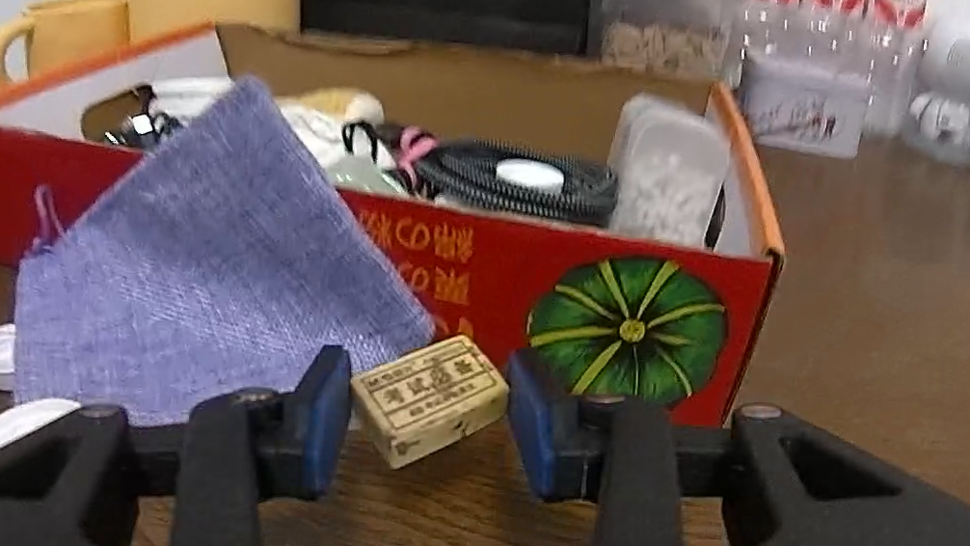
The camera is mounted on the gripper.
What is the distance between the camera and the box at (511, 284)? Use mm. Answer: 207 mm
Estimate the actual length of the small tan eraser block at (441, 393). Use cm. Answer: 3 cm
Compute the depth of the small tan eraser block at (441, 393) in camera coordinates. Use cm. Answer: 14 cm
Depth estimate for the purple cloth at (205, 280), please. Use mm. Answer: 235 mm
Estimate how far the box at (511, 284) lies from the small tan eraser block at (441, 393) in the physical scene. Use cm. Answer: 7 cm
